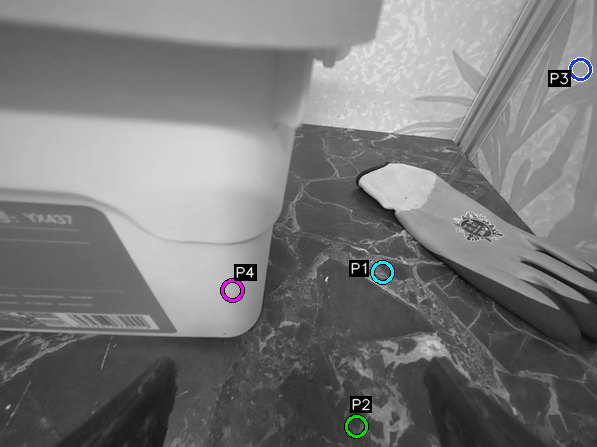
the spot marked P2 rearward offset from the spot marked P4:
2.4 cm.
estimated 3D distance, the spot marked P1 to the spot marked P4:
14.7 cm.
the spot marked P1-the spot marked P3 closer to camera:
The spot marked P1.
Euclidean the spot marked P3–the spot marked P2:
44.7 cm.
